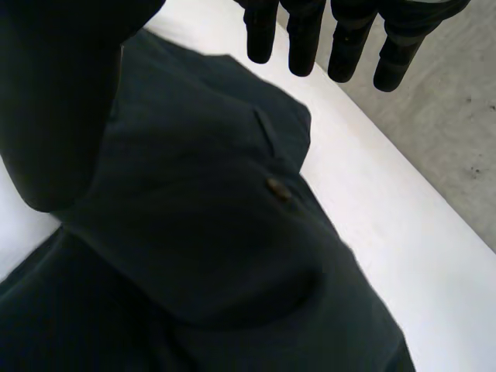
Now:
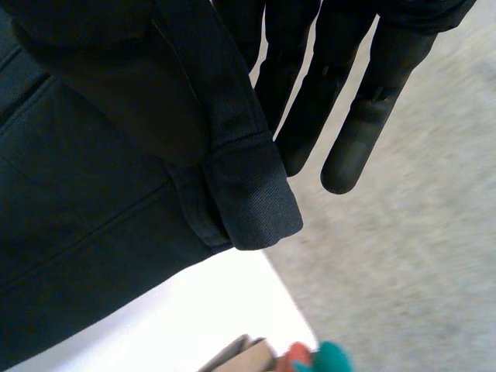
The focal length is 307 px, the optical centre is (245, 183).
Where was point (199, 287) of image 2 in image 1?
[482, 313]
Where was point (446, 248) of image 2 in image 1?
out of view
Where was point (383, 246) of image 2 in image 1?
out of view
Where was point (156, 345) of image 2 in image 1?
out of view
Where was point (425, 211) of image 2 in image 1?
out of view
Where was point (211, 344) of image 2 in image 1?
out of view
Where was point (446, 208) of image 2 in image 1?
out of view
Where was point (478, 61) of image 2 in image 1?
out of view
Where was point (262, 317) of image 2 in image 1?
out of view
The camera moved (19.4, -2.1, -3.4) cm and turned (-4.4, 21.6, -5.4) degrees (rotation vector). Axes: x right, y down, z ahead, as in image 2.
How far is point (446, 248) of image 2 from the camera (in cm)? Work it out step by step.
In image 1: out of view, so can't triangulate
Estimated depth ≈ 59.6 cm
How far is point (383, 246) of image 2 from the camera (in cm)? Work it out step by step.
In image 1: out of view, so can't triangulate
Estimated depth ≈ 64.0 cm
